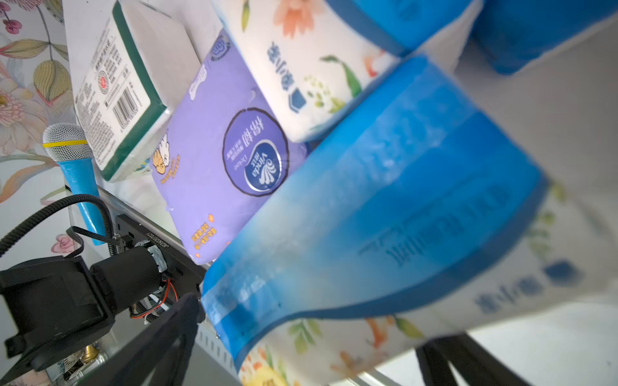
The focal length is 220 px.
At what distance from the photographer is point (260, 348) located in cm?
9.4

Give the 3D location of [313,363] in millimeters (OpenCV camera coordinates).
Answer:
(4, 63, 82)

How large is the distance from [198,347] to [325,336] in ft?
1.029

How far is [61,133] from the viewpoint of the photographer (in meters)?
0.303

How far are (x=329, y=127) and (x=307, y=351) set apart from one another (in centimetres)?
7.8

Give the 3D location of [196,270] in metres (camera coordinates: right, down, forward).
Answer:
(-0.127, 0.096, 0.260)

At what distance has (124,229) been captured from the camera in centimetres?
30.1

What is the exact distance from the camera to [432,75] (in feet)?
0.176

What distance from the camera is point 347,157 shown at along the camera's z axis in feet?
0.214

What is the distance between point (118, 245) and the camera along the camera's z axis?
0.295 meters

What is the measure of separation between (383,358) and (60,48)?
0.605 metres

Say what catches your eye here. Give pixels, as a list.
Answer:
- blue-and-white pack (384, 234)

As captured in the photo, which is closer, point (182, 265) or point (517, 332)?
point (517, 332)

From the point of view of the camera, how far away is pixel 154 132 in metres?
0.180

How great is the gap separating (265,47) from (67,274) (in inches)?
11.18

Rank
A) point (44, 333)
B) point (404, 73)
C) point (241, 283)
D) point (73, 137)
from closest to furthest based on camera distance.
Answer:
1. point (404, 73)
2. point (241, 283)
3. point (44, 333)
4. point (73, 137)

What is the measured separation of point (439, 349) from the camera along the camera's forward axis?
77 millimetres

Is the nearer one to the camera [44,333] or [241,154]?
[241,154]
